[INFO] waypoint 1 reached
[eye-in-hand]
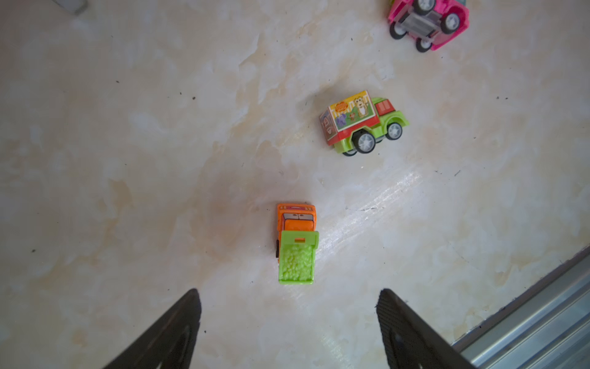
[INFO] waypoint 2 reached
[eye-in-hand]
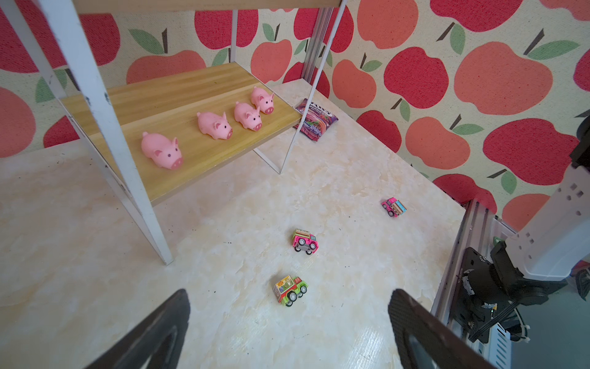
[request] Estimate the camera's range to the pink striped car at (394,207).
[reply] roughly 51.0 cm
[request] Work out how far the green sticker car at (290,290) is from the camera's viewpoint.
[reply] roughly 33.6 cm
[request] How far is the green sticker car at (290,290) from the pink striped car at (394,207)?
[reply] roughly 32.7 cm
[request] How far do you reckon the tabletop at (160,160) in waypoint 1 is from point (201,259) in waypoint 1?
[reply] roughly 7.8 cm
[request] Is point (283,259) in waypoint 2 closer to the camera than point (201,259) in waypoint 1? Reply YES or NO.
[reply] NO
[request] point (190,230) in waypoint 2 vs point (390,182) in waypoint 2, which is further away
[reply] point (390,182) in waypoint 2
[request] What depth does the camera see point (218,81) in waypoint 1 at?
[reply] roughly 15.1 cm
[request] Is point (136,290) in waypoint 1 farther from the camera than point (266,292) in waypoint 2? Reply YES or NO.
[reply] NO
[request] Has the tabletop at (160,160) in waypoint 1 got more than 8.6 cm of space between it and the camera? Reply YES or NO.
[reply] YES
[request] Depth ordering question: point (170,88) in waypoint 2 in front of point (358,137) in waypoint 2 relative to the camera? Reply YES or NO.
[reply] YES
